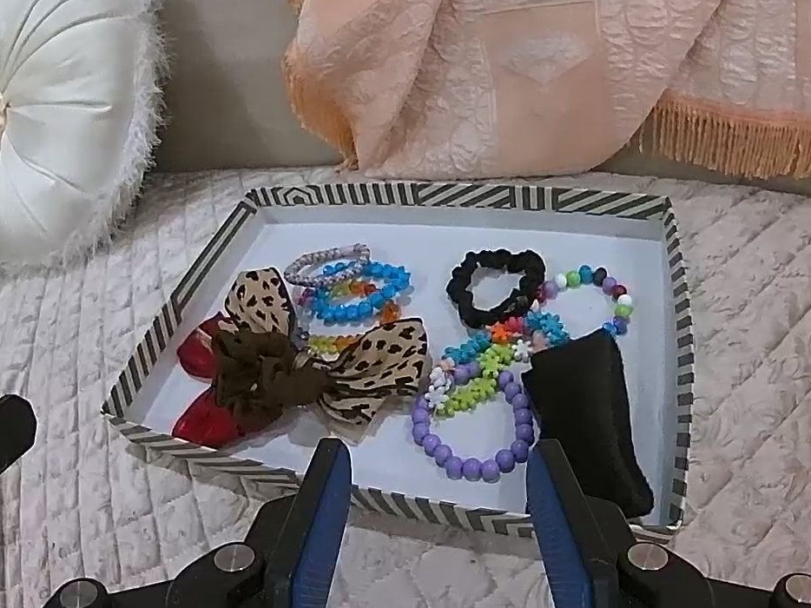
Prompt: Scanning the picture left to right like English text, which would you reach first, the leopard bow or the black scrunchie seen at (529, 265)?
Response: the leopard bow

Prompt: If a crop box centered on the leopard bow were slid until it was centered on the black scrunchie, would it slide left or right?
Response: right

